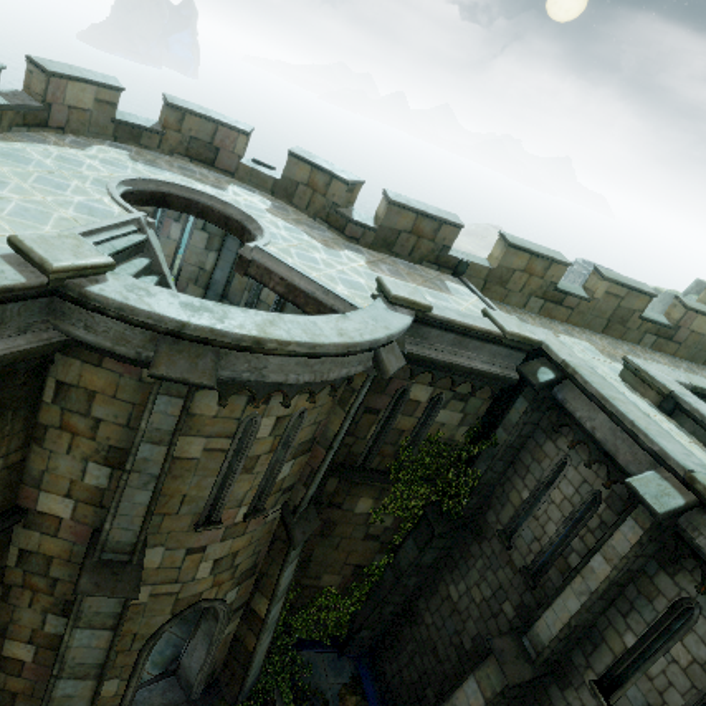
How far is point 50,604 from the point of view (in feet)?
30.7

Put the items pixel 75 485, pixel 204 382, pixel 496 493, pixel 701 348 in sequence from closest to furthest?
1. pixel 204 382
2. pixel 75 485
3. pixel 496 493
4. pixel 701 348

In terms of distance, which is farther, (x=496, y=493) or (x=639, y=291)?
(x=639, y=291)

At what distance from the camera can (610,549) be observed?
33.6 ft

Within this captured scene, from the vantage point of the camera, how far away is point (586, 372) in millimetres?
11727

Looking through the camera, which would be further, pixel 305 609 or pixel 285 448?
pixel 305 609

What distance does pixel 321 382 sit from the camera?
29.7 feet

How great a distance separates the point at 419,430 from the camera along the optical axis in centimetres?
1346

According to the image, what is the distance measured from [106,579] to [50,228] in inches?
226

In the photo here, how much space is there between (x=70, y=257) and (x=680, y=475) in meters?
9.98

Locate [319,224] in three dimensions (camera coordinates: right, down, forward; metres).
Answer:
(-0.96, -3.61, 14.39)

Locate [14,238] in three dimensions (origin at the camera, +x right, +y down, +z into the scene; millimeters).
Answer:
(-4250, -1425, 6106)

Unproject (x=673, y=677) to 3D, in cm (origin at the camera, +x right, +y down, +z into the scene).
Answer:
(498, 504, 951)

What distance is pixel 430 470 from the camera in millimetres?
13696

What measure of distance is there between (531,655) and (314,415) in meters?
6.37

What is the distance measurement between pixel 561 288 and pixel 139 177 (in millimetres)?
12515

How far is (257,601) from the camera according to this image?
488 inches

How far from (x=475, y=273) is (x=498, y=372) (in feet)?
13.4

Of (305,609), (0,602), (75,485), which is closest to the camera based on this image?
(75,485)

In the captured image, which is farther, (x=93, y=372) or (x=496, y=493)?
(x=496, y=493)

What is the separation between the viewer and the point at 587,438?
11.5 meters

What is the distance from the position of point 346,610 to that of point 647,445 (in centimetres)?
929

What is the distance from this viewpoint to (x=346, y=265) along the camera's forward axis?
12116 millimetres
